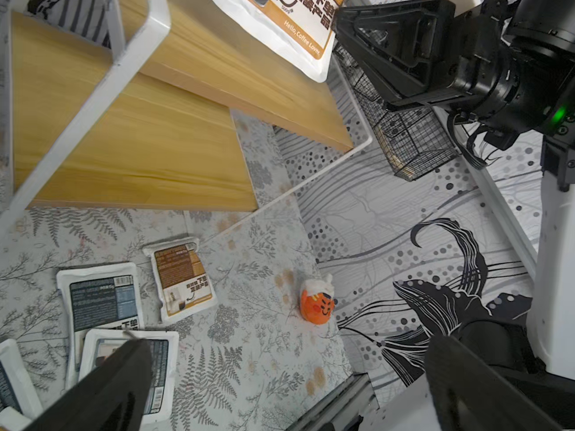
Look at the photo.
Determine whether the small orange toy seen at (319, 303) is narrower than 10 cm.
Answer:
Yes.
